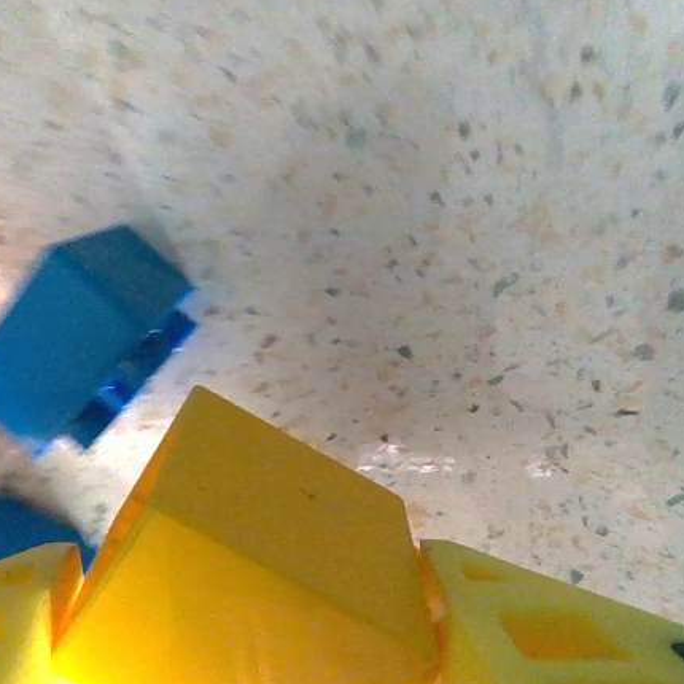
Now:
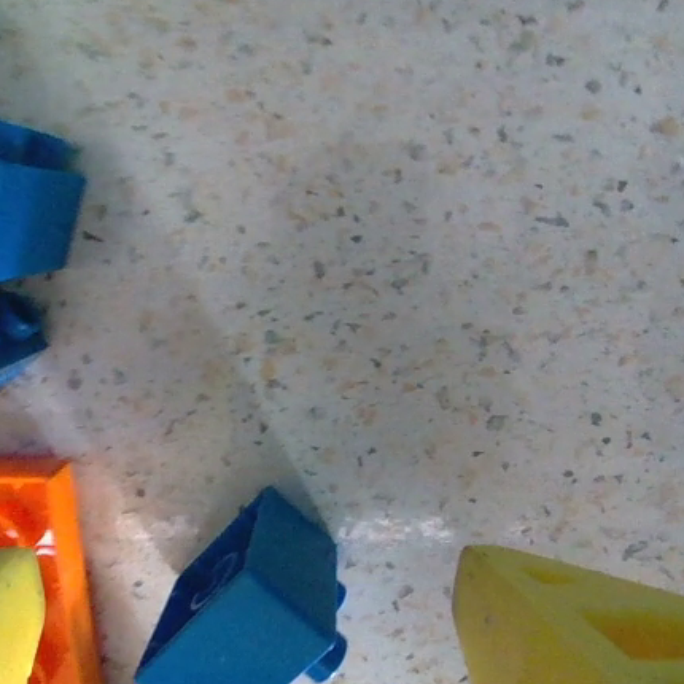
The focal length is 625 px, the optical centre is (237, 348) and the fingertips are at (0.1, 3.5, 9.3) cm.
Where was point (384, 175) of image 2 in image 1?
out of view
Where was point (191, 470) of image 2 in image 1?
[44, 210]
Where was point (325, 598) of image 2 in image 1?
[150, 303]
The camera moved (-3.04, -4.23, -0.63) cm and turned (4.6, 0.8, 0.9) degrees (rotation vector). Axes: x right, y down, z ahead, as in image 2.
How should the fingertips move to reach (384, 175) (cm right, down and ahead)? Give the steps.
Same point in image 1: out of view, so can't triangulate
Depth by eye ≈ 11.3 cm
Right of the camera = (x - centre x) * depth / focal length = (384 - 237) * 11.3 / 625 = 2.7 cm
Down from the camera = (y - centre y) * depth / focal length = (175 - 348) * 11.3 / 625 = -3.1 cm
From the fingertips = (right, down, depth) - fingertips = (2.7, -3.1, 11.3) - (0.1, 3.5, 9.3) = (2.6, -6.6, 2.0) cm
If I closed now, would that point be between the fingertips? no
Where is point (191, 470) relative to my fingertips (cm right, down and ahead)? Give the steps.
Same point in image 1: (44, 210)
Lens distortion: small
Corrected for the turn = (44, 210) rotated by (-4.6, -0.8, -0.9) degrees = (35, 264)
Disparity in y = 264 - 470 = -206 px
Pixels from centre = 264 - 348 = -84 px
Depth = (focal length * move down - pixels from centre * move ahead) / disparity = (625 * (-4.23) - (-84) * (-0.63)) / (-206) = (-2643.75 - 52.92) / (-206) = -2696.67 / (-206) = 13.1 cm
Right of the camera = (x - centre x) * depth / focal length = (191 - 237) * 13.1 / 625 = -1.0 cm
Down from the camera = (y - centre y) * depth / focal length = (470 - 348) * 13.1 / 625 = 2.6 cm
From the fingertips = (right, down, depth) - fingertips = (-1.0, 2.6, 13.1) - (0.1, 3.5, 9.3) = (-1.1, -0.9, 3.8) cm
If I closed now, would that point be between the fingertips? no
